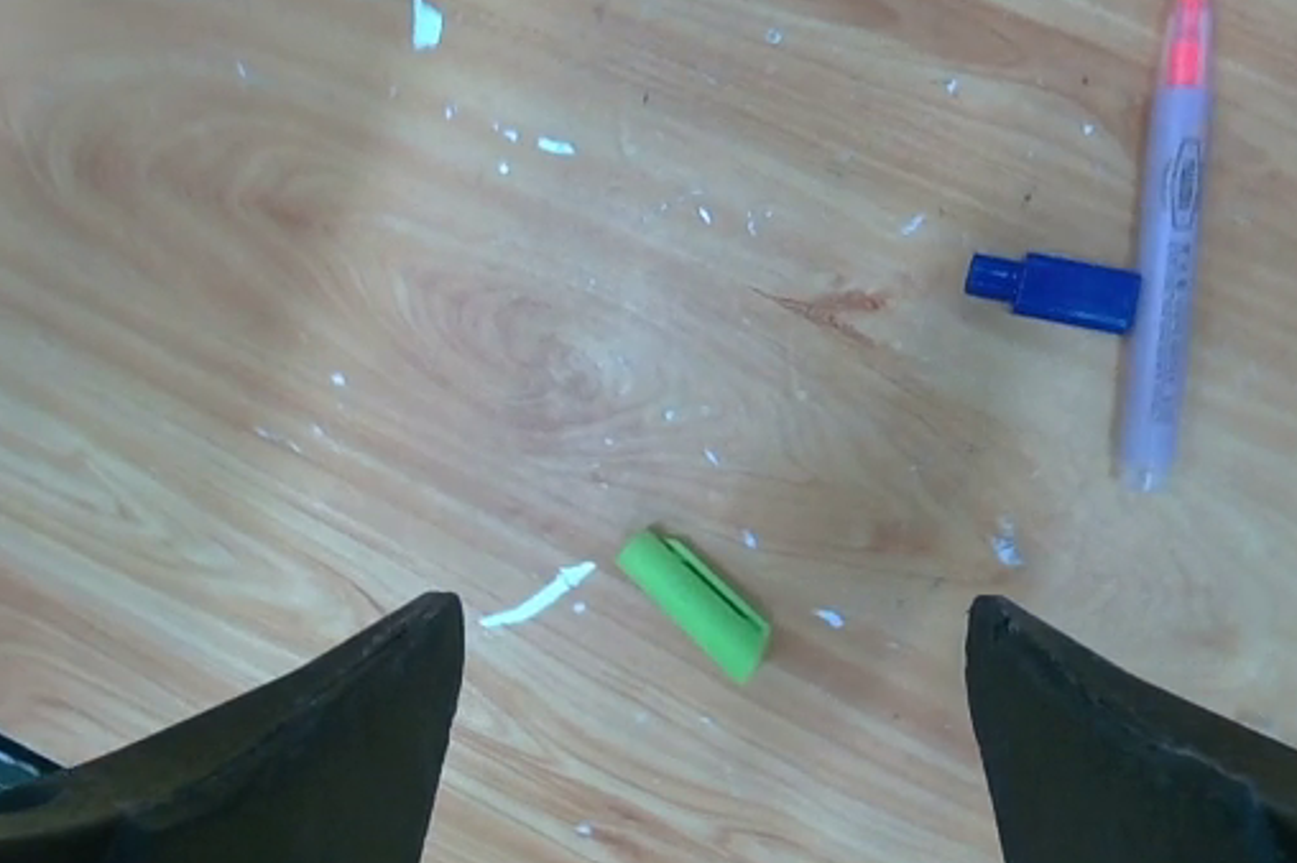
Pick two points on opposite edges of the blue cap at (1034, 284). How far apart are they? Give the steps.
True size ≈ 3.3 cm
Endpoints: (968, 271), (1133, 304)
Size in the image = √((1133 − 968)² + (304 − 271)²) = 168 px
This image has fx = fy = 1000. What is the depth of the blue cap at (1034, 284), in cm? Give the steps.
Distance from the camera = focal length × true size / size in the image = 1000 × 3.3 / 168 = 19.6 cm
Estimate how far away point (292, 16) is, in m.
0.23
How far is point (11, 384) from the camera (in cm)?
26.2
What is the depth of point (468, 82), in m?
0.23
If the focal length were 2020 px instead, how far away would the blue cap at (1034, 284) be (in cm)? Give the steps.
Distance from the camera = focal length × true size / size in the image = 2020 × 3.3 / 168 = 39.7 cm
